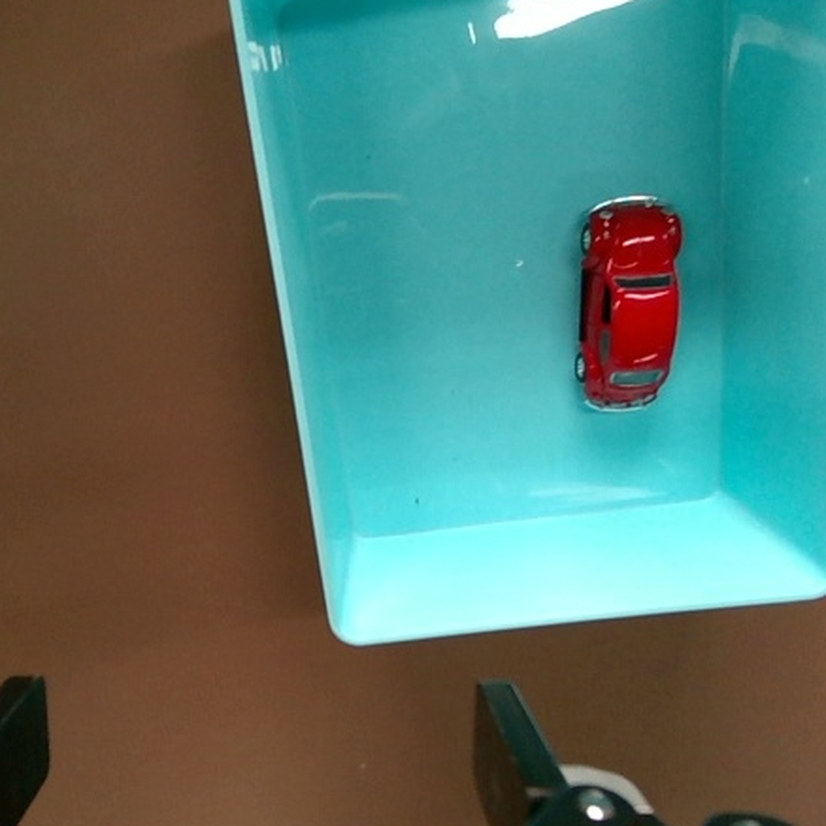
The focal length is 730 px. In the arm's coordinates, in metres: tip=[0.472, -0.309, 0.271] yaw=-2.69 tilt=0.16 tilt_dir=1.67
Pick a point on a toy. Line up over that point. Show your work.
Toy: pixel (628, 304)
Spot straight below the gripper: (309, 460)
Gap right in the image ≈ 0.160 m
Gap up in the image ≈ 0.064 m
Image right, in the arm's axes = (cos(yaw), sin(yaw)) = (cos(-2.69), sin(-2.69)) = (-0.900, -0.436)
Image up, in the arm's axes = (-sin(yaw), cos(yaw)) = (0.436, -0.900)
Move = gap right * image right + gap up * image up = 0.160 * (-0.900, -0.436) + 0.064 * (0.436, -0.900) = (-0.116, -0.127) m
New position = tip + move = (0.472, -0.309) + (-0.116, -0.127) = (0.356, -0.436) m
Length of the move = sqrt((-0.116)^2 + (-0.127)^2) = 0.172 m
Lined up before moving (within 0.02 m)? 0.172 >= 0.02, so no
